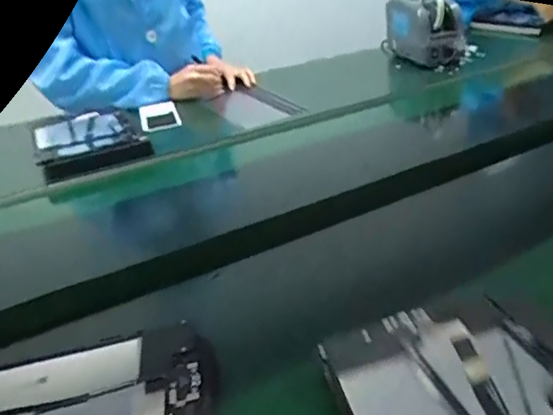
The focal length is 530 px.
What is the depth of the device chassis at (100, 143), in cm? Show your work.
Edge pixels: (34, 158), (140, 128)
Physical size ~ 19.0 cm
Size in the image = sqrt((140 - 34)**2 + (158 - 128)**2) = 110 px
Distance from the camera = focal length * physical size / size in the image = 530 * 19.0 / 110 = 91.5 cm
